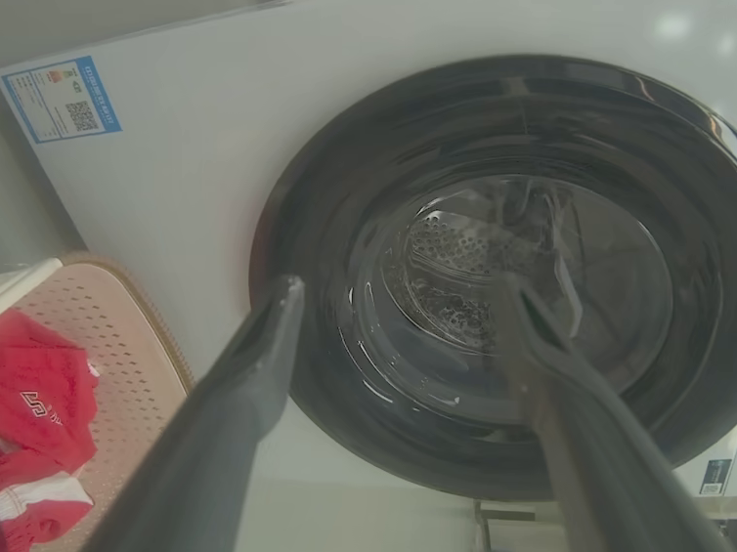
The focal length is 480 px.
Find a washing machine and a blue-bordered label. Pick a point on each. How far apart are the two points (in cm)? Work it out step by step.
Washing machine: at (654, 122), depth ≈ 34.6 cm
Blue-bordered label: at (59, 96), depth ≈ 43.6 cm
Offset across the image ≈ 50.8 cm
Depth offset = 43.6 − 34.6 = 9.0 cm
Total distance = √(offset across the image² + depth offset²) = √(50.8² + 9.0²) = 51.6 cm
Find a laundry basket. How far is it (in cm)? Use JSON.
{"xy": [76, 293], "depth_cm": 42.9}
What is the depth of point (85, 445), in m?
0.469
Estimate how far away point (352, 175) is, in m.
0.399
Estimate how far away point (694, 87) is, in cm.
34.1
